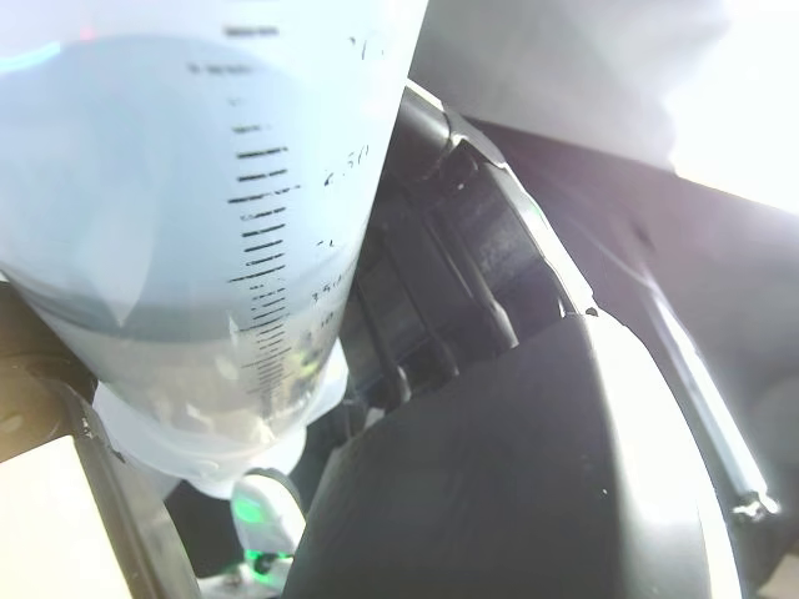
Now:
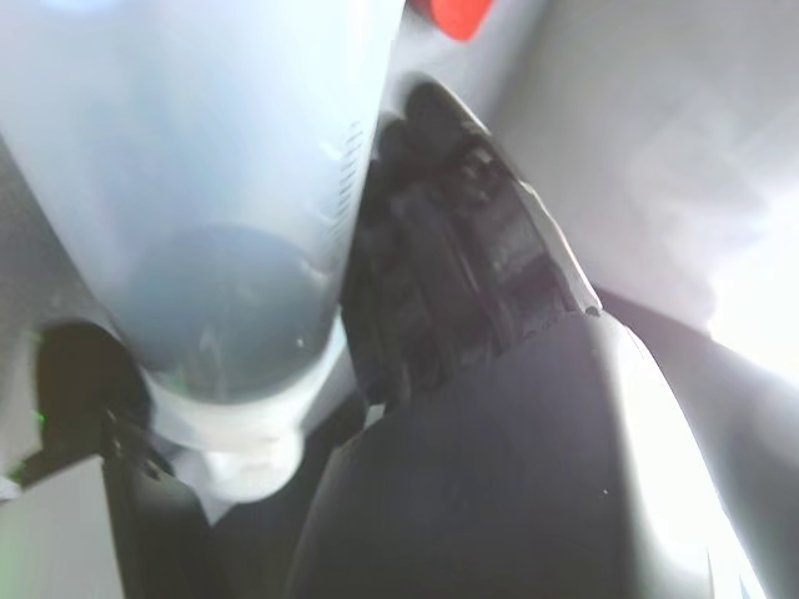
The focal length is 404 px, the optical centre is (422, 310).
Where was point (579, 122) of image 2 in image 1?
out of view
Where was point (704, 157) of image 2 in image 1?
out of view
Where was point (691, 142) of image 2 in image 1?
out of view
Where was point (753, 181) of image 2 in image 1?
out of view
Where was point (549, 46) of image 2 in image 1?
out of view
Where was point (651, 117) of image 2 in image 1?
out of view
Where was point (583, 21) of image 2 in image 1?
out of view
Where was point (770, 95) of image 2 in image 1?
out of view
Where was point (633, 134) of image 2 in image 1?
out of view
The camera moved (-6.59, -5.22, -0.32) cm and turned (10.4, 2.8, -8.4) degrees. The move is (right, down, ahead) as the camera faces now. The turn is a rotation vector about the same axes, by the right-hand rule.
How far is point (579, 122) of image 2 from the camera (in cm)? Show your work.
Match in image 1: out of view, so can't triangulate
Depth: about 33.0 cm
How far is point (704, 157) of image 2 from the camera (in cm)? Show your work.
Match in image 1: out of view, so can't triangulate
Depth: about 30.8 cm
